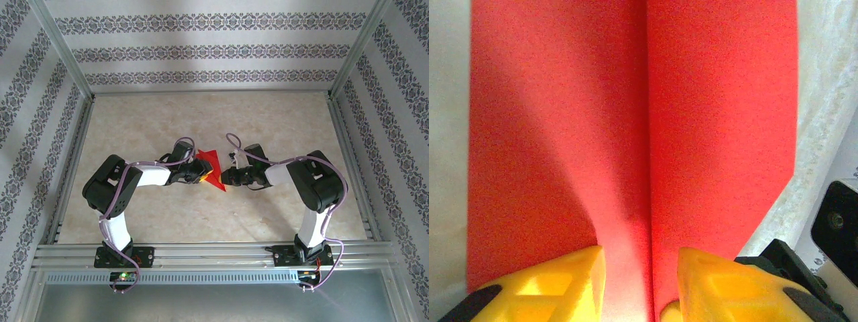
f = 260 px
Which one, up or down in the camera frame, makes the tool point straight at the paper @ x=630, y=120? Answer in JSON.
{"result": "up"}

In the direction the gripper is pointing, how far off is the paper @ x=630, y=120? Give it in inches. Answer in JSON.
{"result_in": 0.5}

